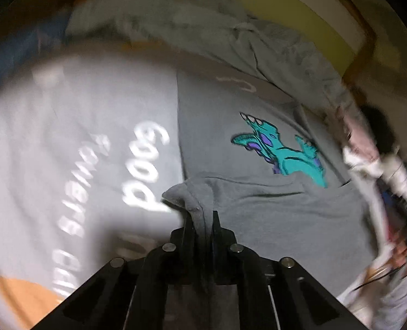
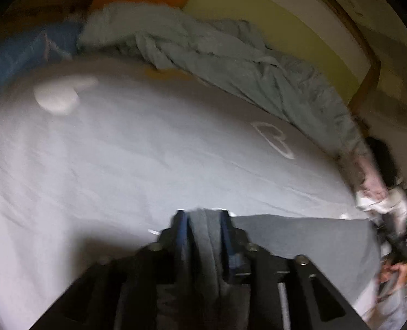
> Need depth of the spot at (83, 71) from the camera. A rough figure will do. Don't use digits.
Nine inches
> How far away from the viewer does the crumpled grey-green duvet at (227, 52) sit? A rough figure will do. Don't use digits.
Eighteen inches
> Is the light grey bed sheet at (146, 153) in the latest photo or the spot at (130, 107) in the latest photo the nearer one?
The light grey bed sheet at (146, 153) in the latest photo
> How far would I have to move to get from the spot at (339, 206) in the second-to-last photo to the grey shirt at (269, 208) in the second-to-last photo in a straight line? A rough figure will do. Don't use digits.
Eight inches
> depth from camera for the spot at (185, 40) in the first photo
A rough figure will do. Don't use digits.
Seventeen inches
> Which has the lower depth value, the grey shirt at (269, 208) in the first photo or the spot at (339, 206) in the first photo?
The grey shirt at (269, 208) in the first photo
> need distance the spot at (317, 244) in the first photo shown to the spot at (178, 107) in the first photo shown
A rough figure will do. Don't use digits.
Ten inches
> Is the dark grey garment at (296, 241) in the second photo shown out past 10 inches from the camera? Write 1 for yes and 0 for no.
0
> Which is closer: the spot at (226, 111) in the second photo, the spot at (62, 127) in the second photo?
The spot at (62, 127) in the second photo
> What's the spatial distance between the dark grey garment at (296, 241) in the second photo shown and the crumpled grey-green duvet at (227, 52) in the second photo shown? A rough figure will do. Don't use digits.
Twenty-two inches
